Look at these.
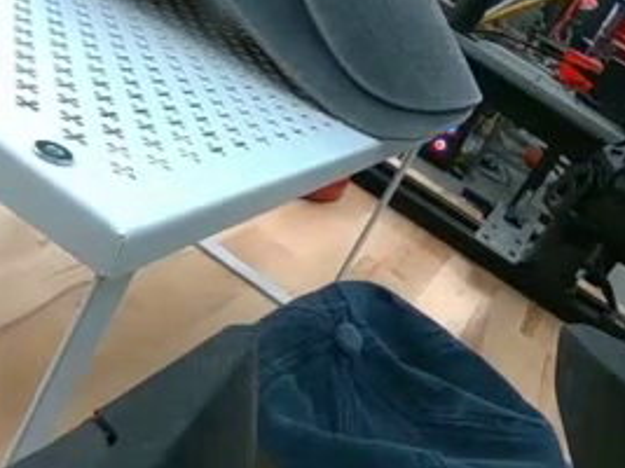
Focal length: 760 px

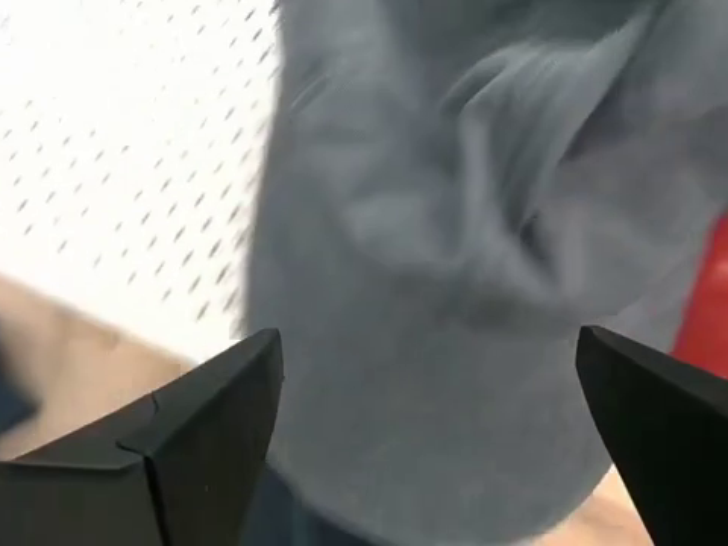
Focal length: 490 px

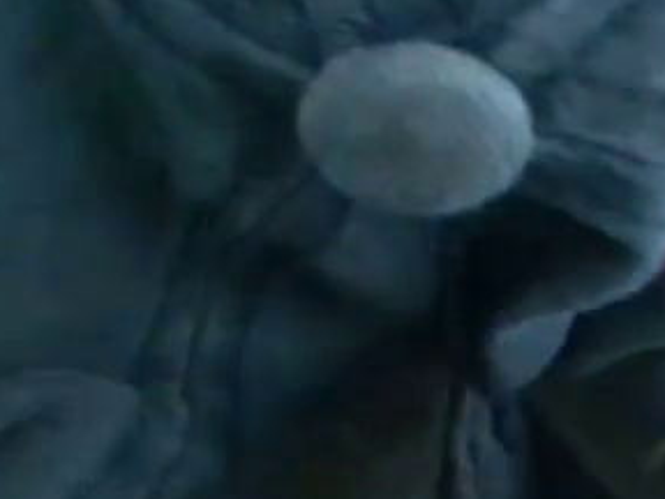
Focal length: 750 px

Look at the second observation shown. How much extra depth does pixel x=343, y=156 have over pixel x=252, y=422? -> 0.089 m.
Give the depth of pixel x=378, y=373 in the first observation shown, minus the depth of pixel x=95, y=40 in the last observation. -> 0.295 m.
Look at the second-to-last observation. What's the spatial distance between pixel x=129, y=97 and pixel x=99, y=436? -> 0.205 m.
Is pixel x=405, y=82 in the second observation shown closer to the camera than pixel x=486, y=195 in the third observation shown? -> No.
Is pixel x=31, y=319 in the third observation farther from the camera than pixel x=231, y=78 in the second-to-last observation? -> No.
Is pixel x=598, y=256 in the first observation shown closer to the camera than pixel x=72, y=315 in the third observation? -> No.
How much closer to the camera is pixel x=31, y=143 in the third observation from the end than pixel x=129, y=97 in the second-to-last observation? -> 0.051 m.
